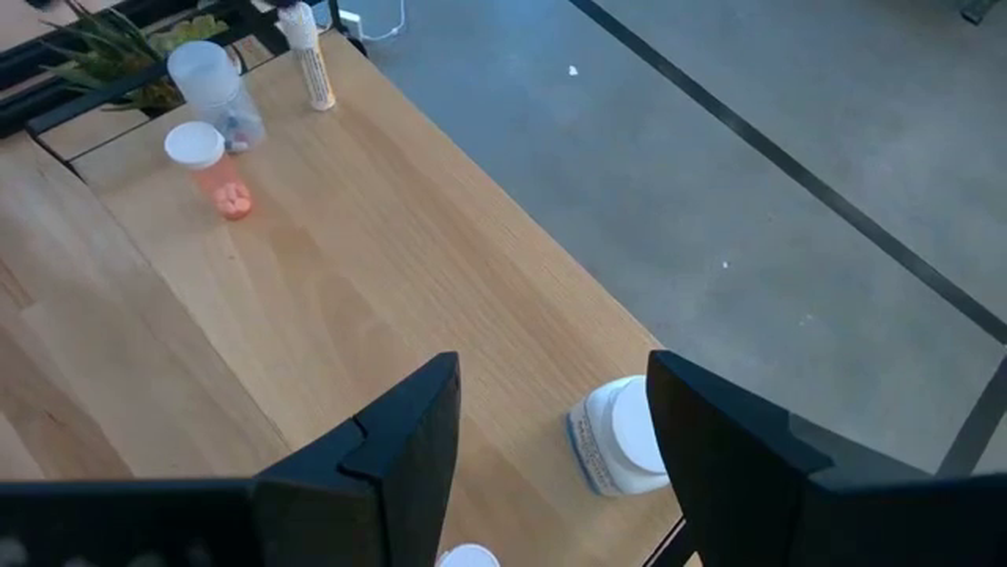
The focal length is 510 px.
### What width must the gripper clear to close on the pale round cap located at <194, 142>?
2.7 cm

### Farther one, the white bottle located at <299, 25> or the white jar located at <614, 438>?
the white bottle

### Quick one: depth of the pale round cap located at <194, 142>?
26.1 cm

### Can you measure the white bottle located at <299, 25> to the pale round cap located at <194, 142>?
9.2 cm

